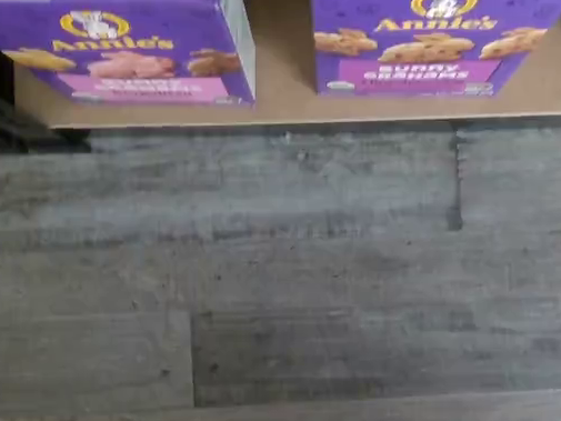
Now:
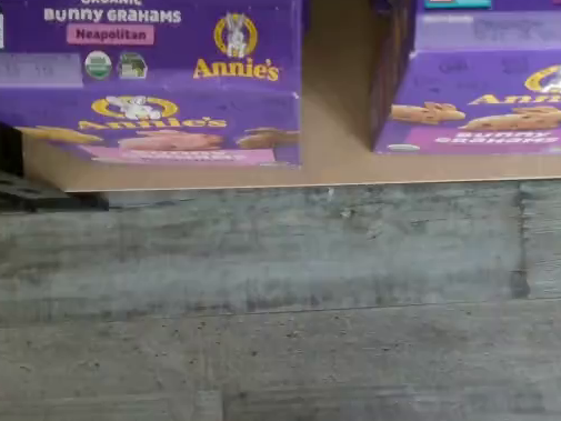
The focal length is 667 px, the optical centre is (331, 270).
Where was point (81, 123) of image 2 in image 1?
[55, 43]
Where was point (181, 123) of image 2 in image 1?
[136, 44]
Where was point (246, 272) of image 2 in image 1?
[212, 207]
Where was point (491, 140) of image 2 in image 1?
[411, 75]
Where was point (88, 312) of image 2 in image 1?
[72, 241]
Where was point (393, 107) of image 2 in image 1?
[315, 35]
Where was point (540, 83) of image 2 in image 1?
[423, 6]
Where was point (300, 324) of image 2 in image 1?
[260, 253]
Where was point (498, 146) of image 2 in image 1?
[421, 83]
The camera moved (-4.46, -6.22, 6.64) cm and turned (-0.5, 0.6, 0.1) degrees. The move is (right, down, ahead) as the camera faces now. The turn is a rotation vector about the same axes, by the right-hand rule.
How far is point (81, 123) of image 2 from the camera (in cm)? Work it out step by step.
Match in image 1: (55, 43)
Lens distortion: small
Corrected for the turn = (55, 43) rotated by (0.5, -0.6, -0.1) degrees = (46, 36)
Parallax in y = 36 − 123 = -87 px
Pixels from centre = 36 − 270 = -234 px
Depth = (focal length × move down − pixels from centre × move ahead) ÷ parallax = (667 × (-6.22) − (-234) × 6.64) ÷ (-87) = (-4148.74 − (-1553.76)) ÷ (-87) = -2594.98 ÷ (-87) = 29.8 cm
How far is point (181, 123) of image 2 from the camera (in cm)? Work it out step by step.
Match in image 1: (136, 44)
Lens distortion: small
Corrected for the turn = (136, 44) rotated by (0.5, -0.6, -0.1) degrees = (127, 37)
Parallax in y = 37 − 123 = -86 px
Pixels from centre = 37 − 270 = -233 px
Depth = (focal length × move down − pixels from centre × move ahead) ÷ parallax = (667 × (-6.22) − (-233) × 6.64) ÷ (-86) = (-4148.74 − (-1547.12)) ÷ (-86) = -2601.62 ÷ (-86) = 30.3 cm
